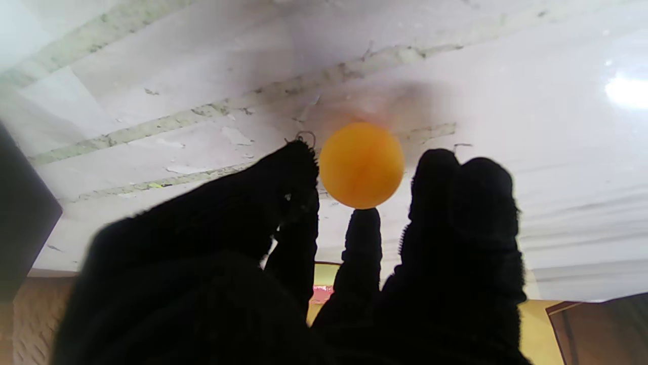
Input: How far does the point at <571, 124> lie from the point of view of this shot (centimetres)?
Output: 13.0 centimetres
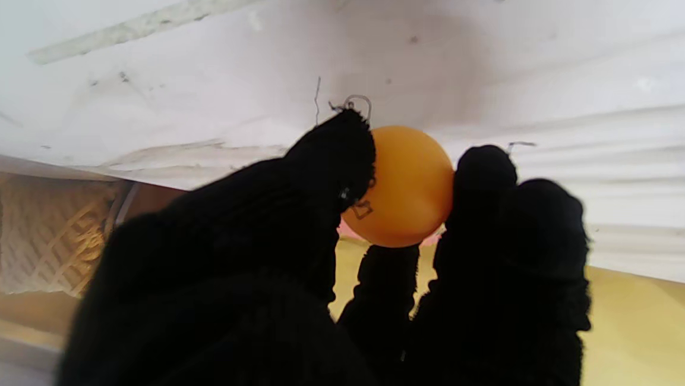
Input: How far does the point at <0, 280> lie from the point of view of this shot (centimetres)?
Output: 42.4 centimetres
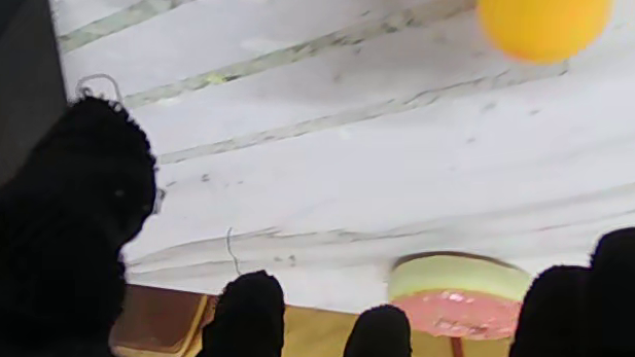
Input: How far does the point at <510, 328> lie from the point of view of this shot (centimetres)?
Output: 38.2 centimetres
